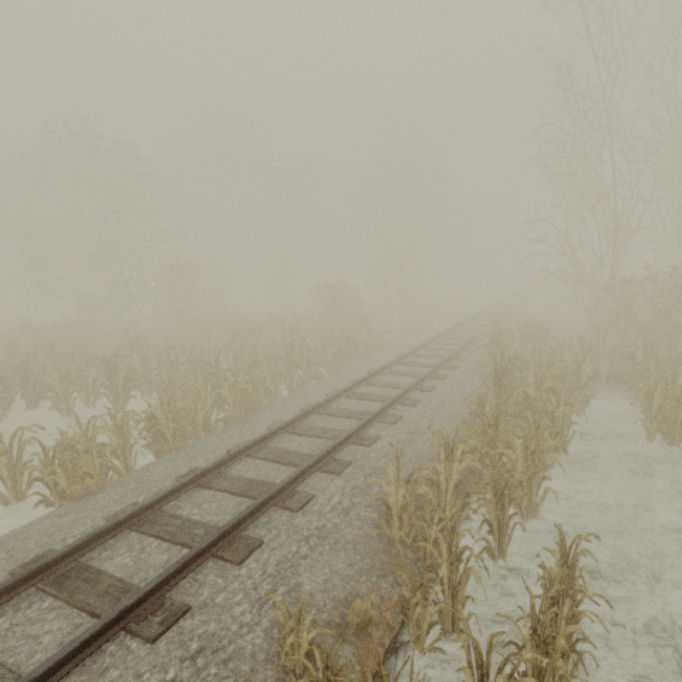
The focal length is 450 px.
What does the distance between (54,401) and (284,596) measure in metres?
11.2

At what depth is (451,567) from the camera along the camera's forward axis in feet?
17.1

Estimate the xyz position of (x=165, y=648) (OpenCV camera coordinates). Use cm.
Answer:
(-168, 298, 469)

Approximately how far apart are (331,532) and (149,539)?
96.5 inches

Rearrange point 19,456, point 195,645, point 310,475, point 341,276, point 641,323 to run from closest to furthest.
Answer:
point 195,645, point 310,475, point 19,456, point 641,323, point 341,276

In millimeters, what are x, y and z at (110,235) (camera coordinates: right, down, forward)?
(-13425, -6281, 27598)

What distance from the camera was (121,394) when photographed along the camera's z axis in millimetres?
13981

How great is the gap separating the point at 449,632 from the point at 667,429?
24.4ft

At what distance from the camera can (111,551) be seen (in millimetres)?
6276

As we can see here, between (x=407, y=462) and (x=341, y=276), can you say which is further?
(x=341, y=276)

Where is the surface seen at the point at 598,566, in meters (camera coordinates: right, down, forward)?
(3.80, 3.30, 6.53)

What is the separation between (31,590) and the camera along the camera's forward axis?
5.68 meters

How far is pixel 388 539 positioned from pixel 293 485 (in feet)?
6.03

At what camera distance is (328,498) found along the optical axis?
7.21 m

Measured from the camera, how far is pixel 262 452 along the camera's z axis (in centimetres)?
885

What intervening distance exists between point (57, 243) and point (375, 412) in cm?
2406

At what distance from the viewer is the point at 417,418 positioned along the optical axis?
33.9 feet

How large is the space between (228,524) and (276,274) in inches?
1003

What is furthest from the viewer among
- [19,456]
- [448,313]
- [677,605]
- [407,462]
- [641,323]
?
[448,313]

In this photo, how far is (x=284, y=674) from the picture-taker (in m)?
4.49

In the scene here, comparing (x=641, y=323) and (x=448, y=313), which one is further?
(x=448, y=313)

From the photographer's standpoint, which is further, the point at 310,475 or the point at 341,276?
the point at 341,276
